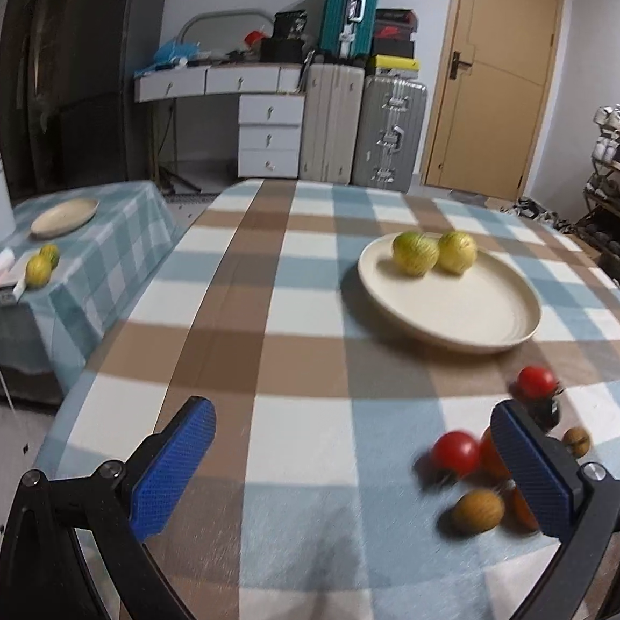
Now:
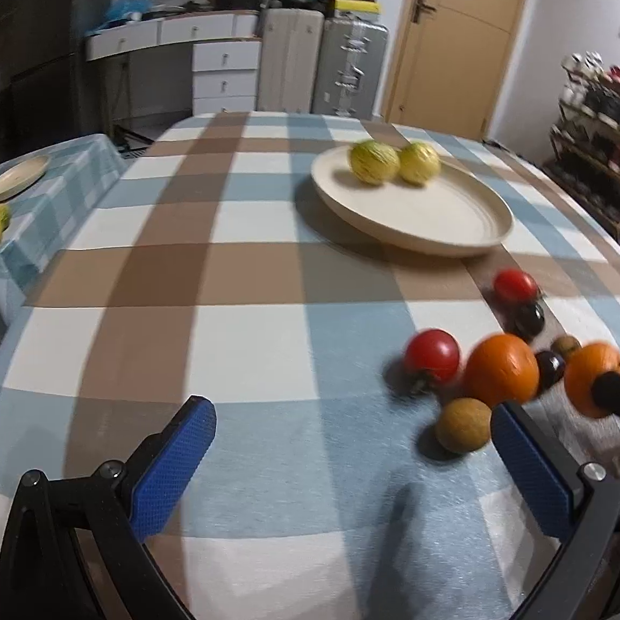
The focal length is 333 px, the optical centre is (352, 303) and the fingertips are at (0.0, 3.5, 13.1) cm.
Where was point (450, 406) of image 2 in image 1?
[468, 496]
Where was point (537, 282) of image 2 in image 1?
[558, 375]
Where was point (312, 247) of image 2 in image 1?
[357, 343]
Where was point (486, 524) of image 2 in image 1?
[489, 589]
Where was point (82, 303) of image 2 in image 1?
[144, 378]
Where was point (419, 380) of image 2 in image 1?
[443, 473]
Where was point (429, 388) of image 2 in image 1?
[452, 480]
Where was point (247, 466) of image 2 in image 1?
[293, 536]
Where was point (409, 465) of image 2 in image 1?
[429, 541]
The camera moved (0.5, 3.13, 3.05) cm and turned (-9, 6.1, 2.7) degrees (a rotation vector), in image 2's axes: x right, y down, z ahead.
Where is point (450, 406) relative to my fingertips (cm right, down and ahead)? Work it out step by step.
Match in image 1: (468, 496)
Lens distortion: too large to triangulate
Depth by eye ≈ 14.2 cm
Right of the camera ≈ 4.5 cm
Down from the camera ≈ 4.7 cm
From the fingertips = (right, down, depth) − fingertips = (4.5, 4.7, 14.2) − (0.0, 3.5, 13.1) = (4.5, 1.2, 1.1) cm
Between the fingers? maybe
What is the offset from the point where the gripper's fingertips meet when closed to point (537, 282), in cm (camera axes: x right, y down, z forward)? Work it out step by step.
Match in image 1: (558, 375)
Lens distortion: too large to triangulate
Depth by eye ≈ 26.6 cm
Right of the camera ≈ 16.7 cm
Down from the camera ≈ -1.9 cm
From the fingertips = (right, down, depth) − fingertips = (16.7, -1.9, 26.6) − (0.0, 3.5, 13.1) = (16.7, -5.4, 13.5) cm
Between the fingers? no
